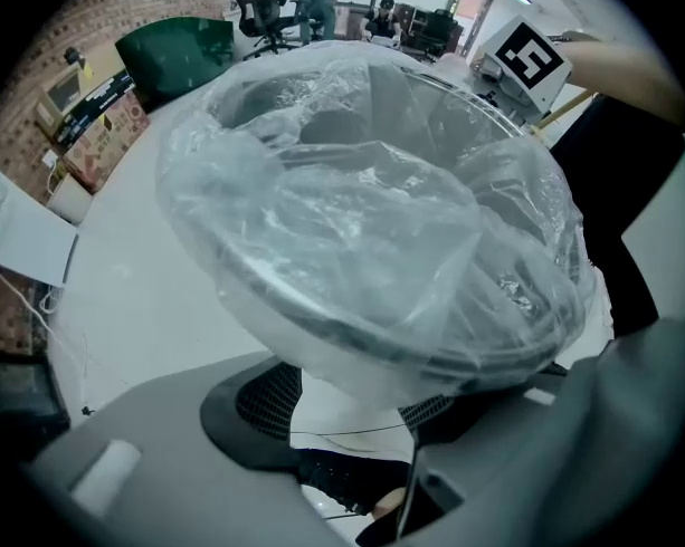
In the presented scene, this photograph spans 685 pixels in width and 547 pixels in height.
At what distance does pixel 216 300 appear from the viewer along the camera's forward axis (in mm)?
300

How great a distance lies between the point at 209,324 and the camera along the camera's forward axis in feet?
0.933

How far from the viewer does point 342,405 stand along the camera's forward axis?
27.3cm

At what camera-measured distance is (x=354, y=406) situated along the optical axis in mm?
275

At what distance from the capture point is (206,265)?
0.316m

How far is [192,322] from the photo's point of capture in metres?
0.280

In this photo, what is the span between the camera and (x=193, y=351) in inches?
10.13

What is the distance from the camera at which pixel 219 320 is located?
0.290 metres
